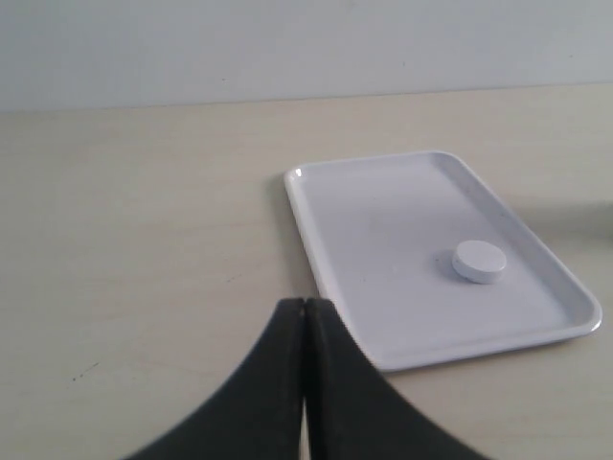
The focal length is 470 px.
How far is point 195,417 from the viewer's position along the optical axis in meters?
0.068

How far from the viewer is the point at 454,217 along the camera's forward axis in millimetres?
431

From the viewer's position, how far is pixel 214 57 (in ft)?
2.041

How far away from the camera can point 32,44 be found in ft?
1.898

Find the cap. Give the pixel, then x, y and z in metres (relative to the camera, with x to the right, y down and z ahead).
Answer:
[478,261], at (0.134, 0.040, 0.366)

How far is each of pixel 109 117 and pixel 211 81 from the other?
141 mm

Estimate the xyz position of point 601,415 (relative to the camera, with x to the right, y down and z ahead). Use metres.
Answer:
(0.172, 0.120, 0.276)

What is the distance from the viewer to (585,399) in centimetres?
28.5

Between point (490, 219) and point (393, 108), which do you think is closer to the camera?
point (490, 219)

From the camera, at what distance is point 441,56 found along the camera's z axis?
67.3 centimetres

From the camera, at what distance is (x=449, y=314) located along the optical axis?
0.338 meters

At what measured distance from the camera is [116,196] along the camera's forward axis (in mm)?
470

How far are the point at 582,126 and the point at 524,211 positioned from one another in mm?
221

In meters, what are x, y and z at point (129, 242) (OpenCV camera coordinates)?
(-0.152, 0.030, 0.411)

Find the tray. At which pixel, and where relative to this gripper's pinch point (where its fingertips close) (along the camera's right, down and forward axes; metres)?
(383,230), offset (0.068, -0.013, 0.297)

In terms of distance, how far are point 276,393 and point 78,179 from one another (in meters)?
0.487

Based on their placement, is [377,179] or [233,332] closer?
[233,332]

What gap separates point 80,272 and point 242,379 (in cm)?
34.7

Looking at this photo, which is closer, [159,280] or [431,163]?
[159,280]
